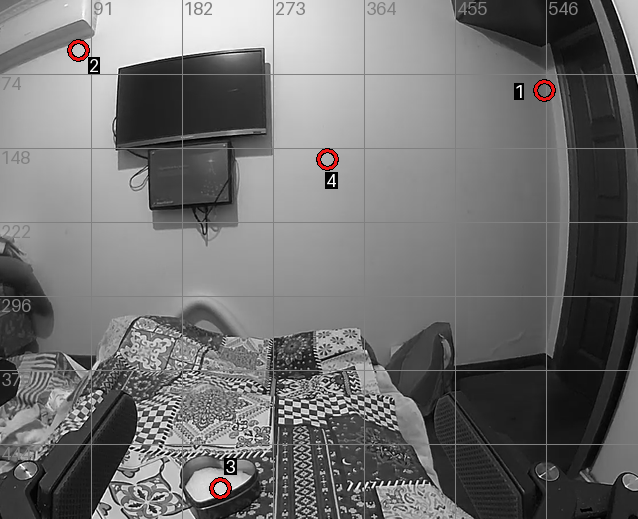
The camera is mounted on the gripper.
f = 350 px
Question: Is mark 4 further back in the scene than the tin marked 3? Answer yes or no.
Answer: yes

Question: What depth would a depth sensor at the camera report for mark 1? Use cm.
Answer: 170 cm

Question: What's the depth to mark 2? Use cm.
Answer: 138 cm

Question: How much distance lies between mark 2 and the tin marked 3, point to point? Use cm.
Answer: 216 cm

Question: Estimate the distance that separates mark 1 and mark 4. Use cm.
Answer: 151 cm

